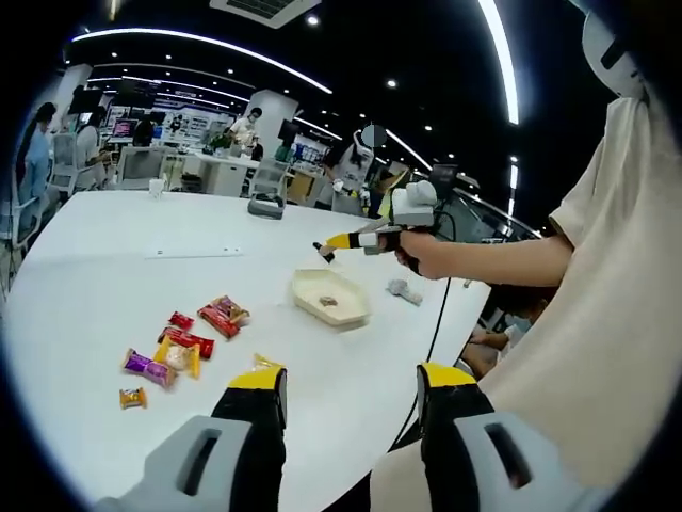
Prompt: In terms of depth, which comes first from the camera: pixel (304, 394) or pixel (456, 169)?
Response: pixel (304, 394)

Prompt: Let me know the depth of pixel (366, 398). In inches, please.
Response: 12.8 inches

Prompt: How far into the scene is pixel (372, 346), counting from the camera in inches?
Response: 18.0 inches

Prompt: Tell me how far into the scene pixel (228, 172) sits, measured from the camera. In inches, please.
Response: 93.8 inches

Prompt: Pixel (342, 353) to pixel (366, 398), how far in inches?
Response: 4.1 inches

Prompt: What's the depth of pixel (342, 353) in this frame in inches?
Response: 16.0 inches

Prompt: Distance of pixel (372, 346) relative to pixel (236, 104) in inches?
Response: 258.3 inches

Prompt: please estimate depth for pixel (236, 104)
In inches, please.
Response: 169.9 inches

